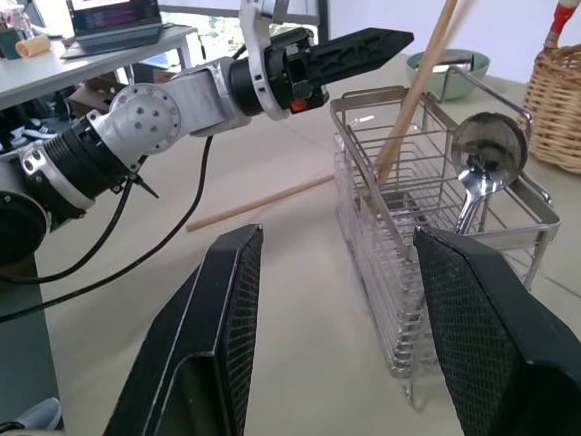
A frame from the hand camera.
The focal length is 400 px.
What distance separates the surface at (465, 122) from the metal spoon seen at (485, 158)?
Taking depth into account, the surface at (465, 122) and the metal spoon seen at (485, 158) are 2.4 cm apart.
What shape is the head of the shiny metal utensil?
It is round and bowl-shaped.
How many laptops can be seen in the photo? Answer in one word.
One
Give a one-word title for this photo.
Robotics
